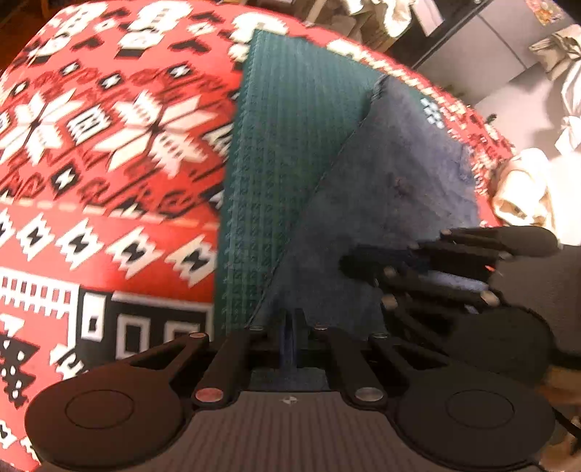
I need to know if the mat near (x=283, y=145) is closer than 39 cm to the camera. Yes
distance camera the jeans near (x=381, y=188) 21.9 cm
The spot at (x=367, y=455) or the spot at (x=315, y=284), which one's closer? The spot at (x=367, y=455)
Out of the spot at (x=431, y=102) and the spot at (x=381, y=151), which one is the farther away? The spot at (x=431, y=102)
